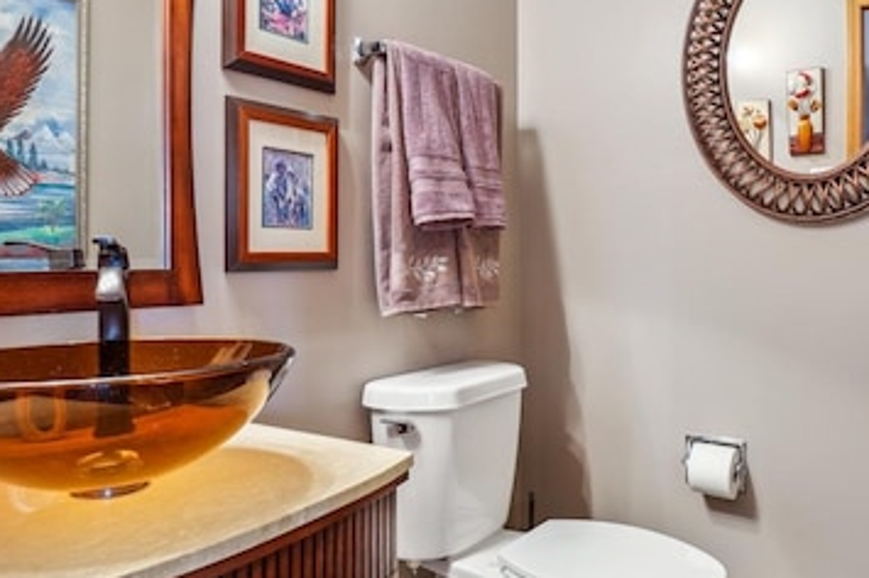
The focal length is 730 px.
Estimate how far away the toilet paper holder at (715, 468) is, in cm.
186.2
